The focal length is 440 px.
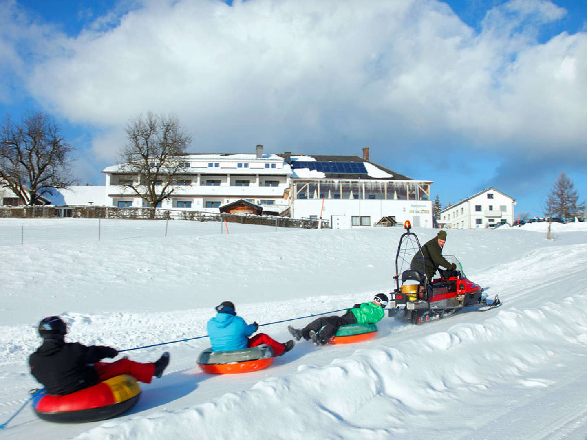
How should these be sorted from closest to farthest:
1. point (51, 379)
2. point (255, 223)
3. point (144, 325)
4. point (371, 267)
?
point (51, 379) → point (144, 325) → point (371, 267) → point (255, 223)

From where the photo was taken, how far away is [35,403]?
15.4ft

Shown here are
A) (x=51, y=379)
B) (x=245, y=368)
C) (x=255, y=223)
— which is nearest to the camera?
(x=51, y=379)

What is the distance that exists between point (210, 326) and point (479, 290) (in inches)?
289

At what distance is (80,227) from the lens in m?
28.2

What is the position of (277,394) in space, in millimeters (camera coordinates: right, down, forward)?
(-166, 1798, 4582)

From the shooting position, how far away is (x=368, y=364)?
5.45 meters

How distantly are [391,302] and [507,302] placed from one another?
11.8 ft

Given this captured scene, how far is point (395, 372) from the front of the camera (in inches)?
216

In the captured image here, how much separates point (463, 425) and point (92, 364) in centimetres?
418

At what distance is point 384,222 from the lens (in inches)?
1513

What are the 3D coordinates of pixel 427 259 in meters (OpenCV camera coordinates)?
(3.10, 0.91, 10.28)

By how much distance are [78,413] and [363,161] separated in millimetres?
60102

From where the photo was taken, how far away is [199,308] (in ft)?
40.8

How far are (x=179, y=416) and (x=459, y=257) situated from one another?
19676 mm

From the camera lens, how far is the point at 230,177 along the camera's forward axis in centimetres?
5666

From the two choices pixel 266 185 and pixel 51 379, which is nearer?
pixel 51 379

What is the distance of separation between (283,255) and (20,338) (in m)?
12.3

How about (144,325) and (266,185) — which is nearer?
(144,325)

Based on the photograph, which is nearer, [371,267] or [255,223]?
[371,267]

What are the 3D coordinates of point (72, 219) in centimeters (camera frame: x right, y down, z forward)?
(-1690, -5, 3400)

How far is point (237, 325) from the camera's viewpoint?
6496 millimetres

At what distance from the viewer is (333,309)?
12508 mm
